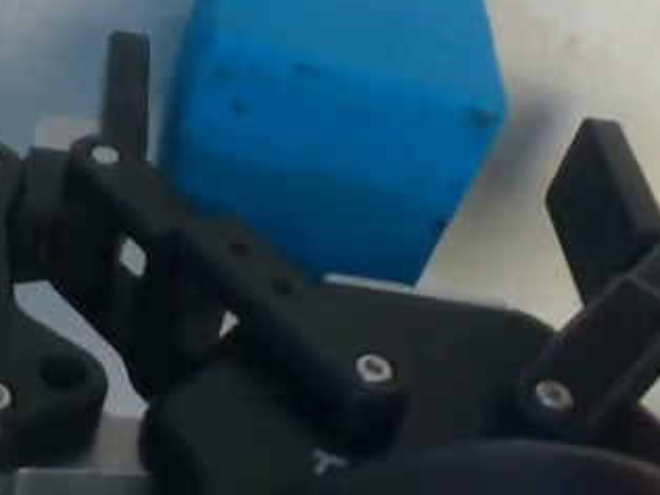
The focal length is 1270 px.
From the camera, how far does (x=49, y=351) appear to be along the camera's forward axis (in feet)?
0.492

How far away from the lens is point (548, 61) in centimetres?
26.2

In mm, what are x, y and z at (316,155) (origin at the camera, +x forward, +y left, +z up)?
(214, 2, 15)

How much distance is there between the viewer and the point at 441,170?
0.216 metres

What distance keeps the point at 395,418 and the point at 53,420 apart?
0.128 feet

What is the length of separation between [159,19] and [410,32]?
0.059m

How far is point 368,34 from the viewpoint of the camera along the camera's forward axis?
0.705ft

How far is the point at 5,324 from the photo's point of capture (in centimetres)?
15.3

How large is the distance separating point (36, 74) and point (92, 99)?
13mm

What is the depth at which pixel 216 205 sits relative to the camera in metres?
0.219

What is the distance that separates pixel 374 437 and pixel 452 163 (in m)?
0.082

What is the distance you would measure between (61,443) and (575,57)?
6.04 inches

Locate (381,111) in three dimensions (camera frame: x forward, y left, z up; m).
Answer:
(0.209, -0.008, 0.022)

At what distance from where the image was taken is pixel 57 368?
150 millimetres

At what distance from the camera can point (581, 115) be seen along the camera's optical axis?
10.66 inches

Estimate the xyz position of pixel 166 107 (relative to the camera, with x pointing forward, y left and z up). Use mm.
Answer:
(254, 33, 28)

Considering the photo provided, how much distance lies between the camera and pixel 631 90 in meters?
0.267
